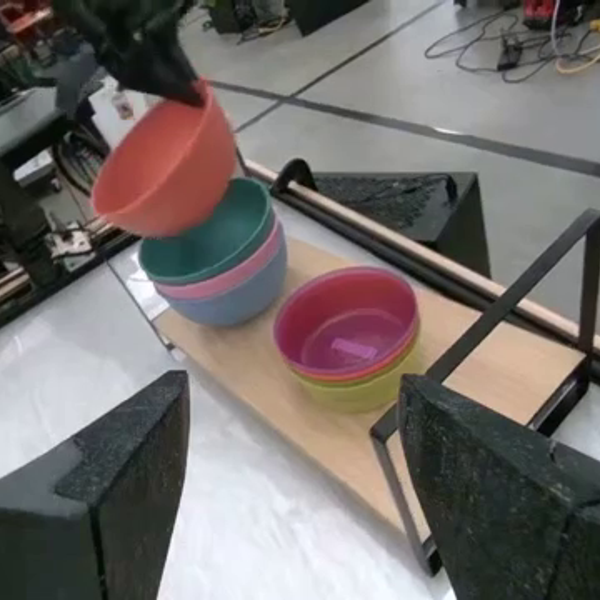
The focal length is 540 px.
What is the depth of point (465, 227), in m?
1.191
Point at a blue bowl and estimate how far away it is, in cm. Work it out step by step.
Location: (230, 309)
Opposite edges: (185, 318), (285, 268)
Apparent size = √((285 - 185)² + (318 - 268)²) = 112 px
Actual size ≈ 11.5 cm
Distance from the camera = focal length × actual size / apparent size = 540 × 11.5 / 112 = 55.4 cm
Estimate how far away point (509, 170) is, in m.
2.150
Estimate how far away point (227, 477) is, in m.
0.503
